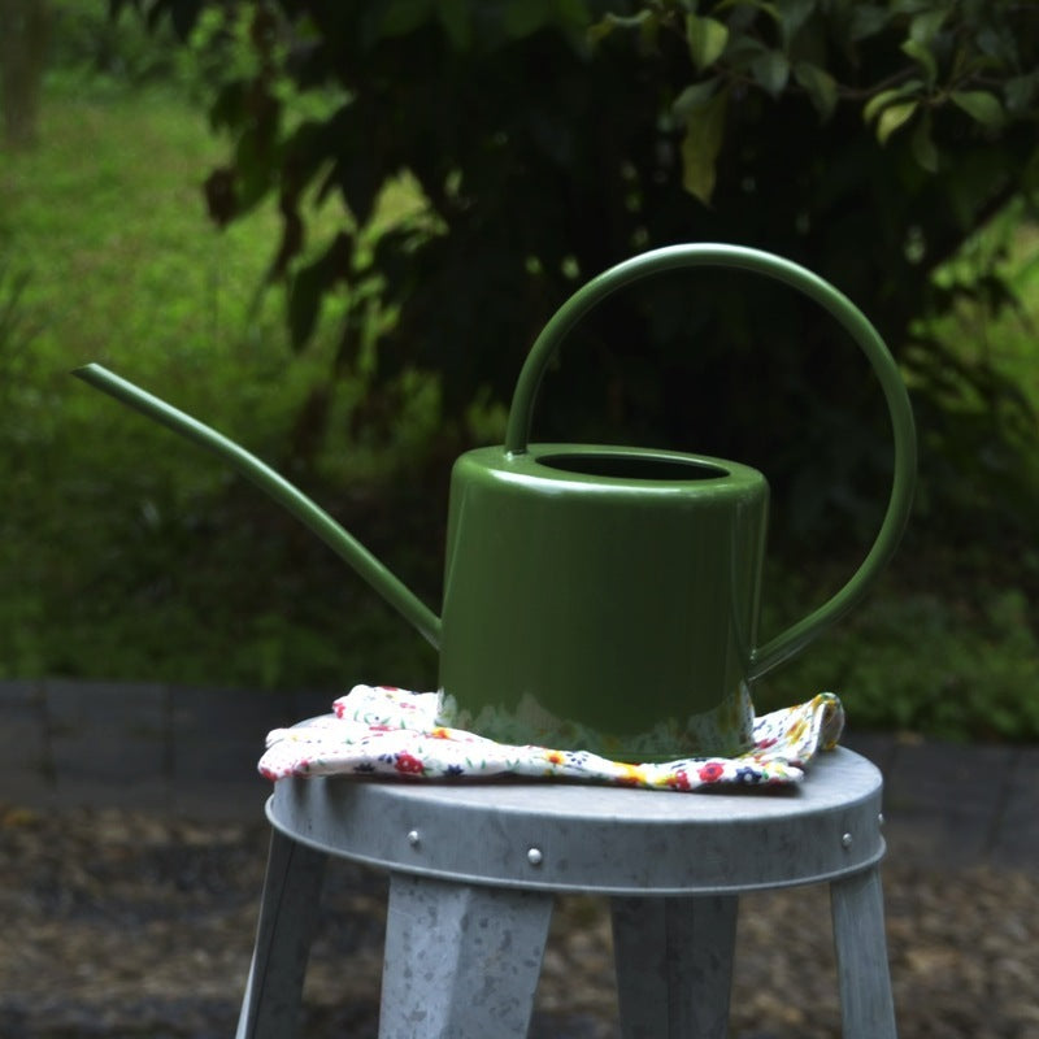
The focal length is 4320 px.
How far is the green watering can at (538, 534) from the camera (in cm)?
192.3
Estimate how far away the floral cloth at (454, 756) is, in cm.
189.6
